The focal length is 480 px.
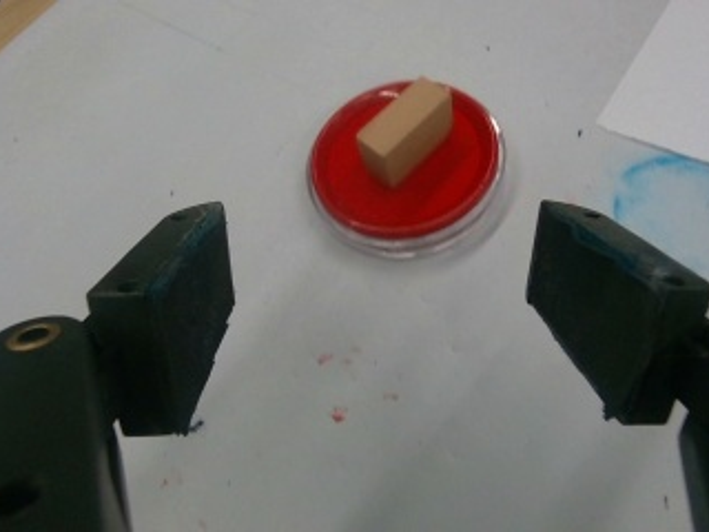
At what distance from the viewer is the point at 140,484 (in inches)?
6.87

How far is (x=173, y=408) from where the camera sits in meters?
0.08

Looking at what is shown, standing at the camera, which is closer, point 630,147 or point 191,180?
point 630,147

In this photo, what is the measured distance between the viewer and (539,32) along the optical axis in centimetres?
22.2

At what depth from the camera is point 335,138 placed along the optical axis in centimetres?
20.5

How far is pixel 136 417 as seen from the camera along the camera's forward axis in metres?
0.08

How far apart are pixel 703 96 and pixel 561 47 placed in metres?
0.06

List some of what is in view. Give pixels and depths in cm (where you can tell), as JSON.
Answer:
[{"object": "blue ring stain", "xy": [687, 211]}, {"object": "round red ink dish", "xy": [382, 193], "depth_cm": 18.9}, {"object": "small tan wooden block", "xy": [408, 131], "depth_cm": 16.9}]

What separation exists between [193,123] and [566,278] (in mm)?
211

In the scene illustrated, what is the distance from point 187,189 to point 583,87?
0.18 metres

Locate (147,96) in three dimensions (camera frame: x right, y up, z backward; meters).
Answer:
(-0.114, 0.094, -0.265)

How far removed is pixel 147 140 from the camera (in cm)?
25.0

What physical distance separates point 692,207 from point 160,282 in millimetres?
183

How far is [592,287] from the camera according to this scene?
0.09m

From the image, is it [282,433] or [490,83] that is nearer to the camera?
[282,433]

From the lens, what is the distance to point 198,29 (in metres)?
0.28

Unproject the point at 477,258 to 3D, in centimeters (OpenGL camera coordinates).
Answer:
(4.7, 0.3, -18.3)

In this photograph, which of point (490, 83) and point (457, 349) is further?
point (490, 83)
